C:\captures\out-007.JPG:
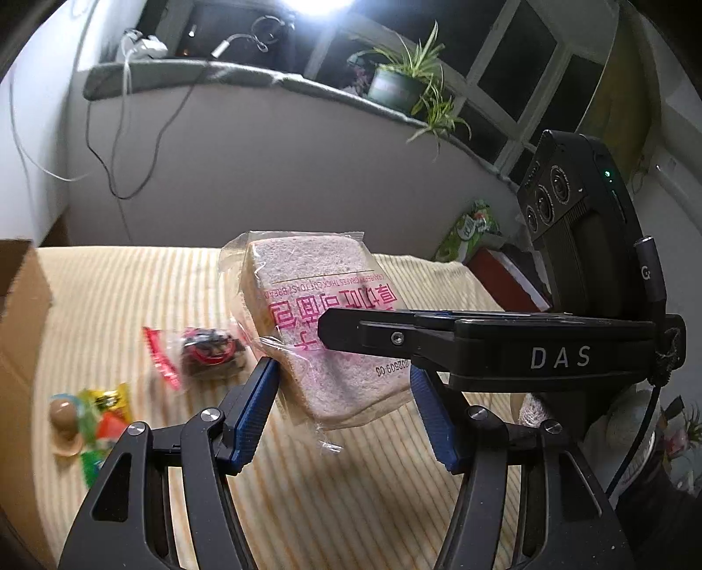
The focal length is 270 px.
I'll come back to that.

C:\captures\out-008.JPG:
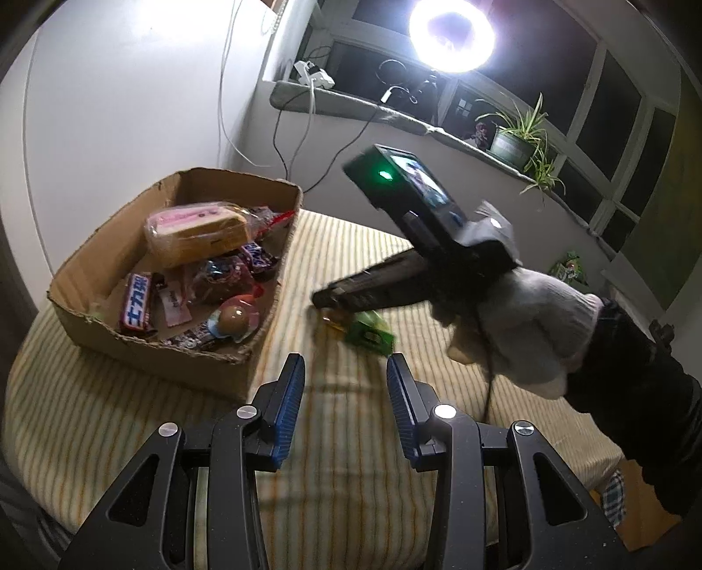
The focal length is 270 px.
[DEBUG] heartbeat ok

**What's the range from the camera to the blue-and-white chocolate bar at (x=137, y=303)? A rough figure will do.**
162 mm.

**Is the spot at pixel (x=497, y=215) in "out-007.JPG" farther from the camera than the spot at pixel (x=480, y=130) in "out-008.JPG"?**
No.

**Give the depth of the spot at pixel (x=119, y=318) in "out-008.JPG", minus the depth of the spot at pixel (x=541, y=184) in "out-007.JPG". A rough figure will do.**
47 mm.

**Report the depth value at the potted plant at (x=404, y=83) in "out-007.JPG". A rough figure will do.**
507 mm.

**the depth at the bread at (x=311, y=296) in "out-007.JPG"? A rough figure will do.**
133 mm.

